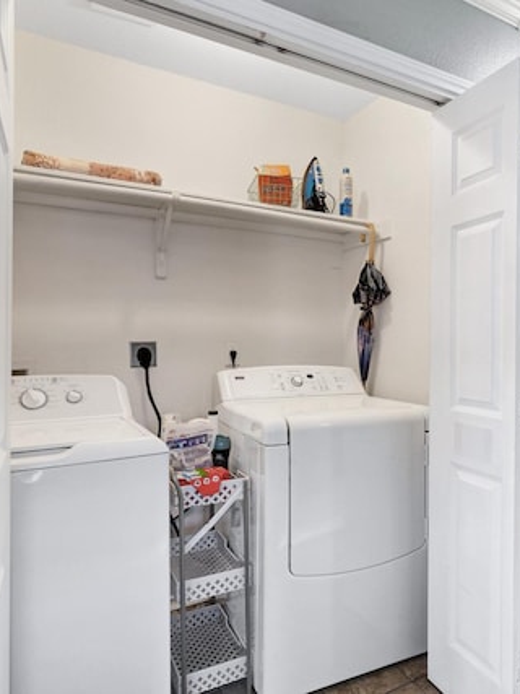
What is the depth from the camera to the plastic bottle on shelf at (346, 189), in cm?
238.3
